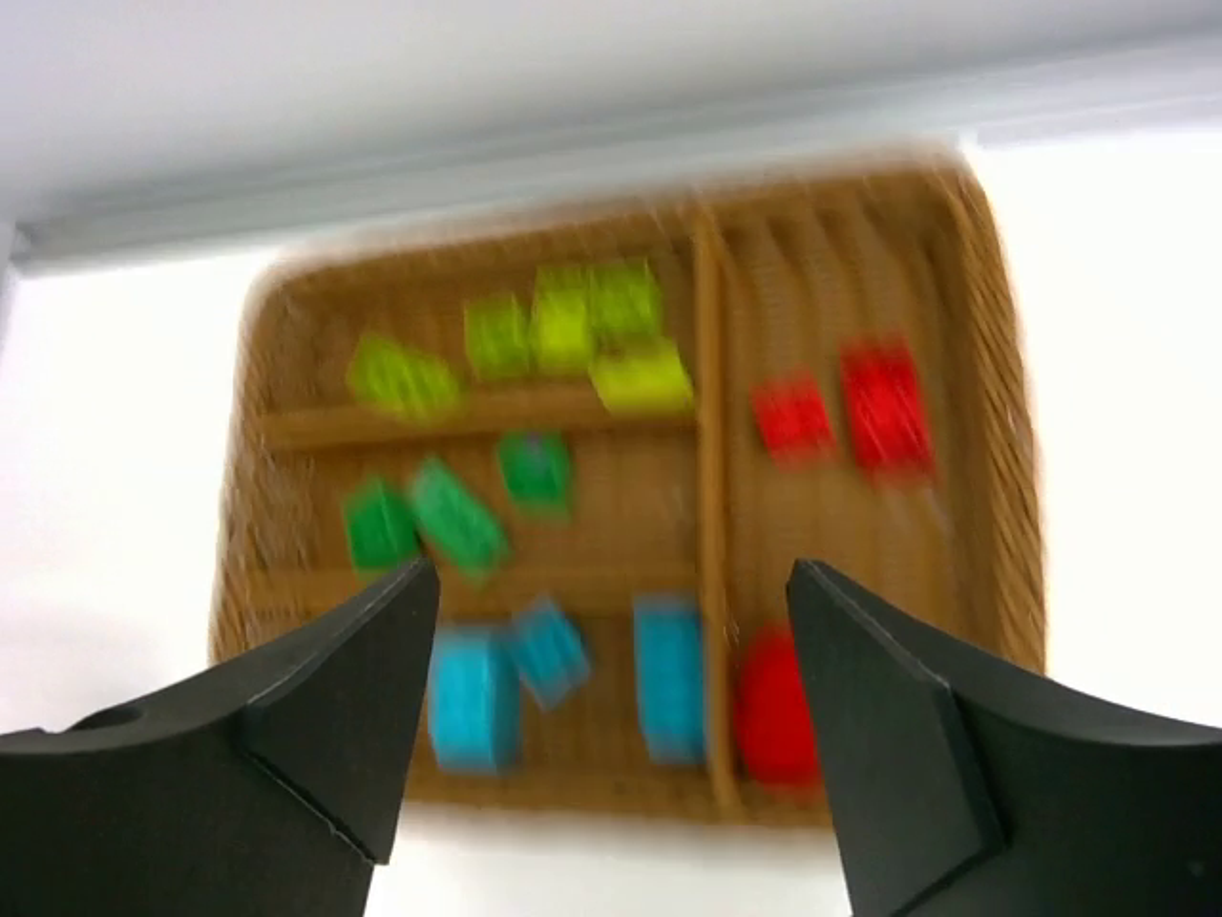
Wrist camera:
### To slide the green lego near (379, 524) toward the centre of the photo, which side of it should I push, right or left?
left

### Scanning the photo from the right edge inward, does the green lego near (379, 524) show up earlier than the red lego near (888, 428)?
no

### Gust hitting the red lego near (888, 428) on its centre-facing side: would it move left or right in the photo?
right

